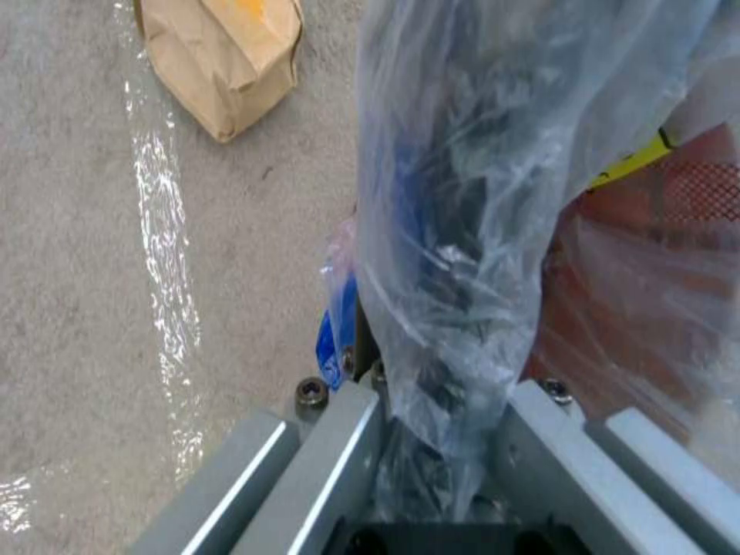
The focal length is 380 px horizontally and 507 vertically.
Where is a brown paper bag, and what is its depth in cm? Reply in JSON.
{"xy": [222, 55], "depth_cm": 33.1}
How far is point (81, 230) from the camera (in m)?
0.364
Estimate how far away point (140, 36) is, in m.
0.371
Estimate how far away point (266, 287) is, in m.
0.411
